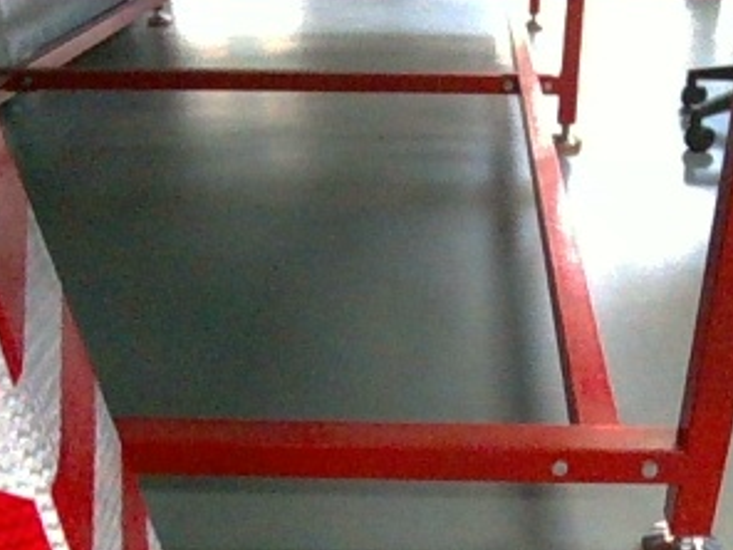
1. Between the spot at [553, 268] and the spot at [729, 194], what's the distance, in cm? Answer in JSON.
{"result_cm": 51.9}
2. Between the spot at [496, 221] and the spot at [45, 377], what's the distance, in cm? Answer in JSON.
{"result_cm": 134.9}
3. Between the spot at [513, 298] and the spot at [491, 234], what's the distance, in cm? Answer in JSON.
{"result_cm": 27.0}
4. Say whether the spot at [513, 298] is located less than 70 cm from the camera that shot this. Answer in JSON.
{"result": false}
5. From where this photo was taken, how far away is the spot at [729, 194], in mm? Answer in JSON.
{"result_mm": 753}
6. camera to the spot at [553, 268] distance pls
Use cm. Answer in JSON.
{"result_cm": 126.8}
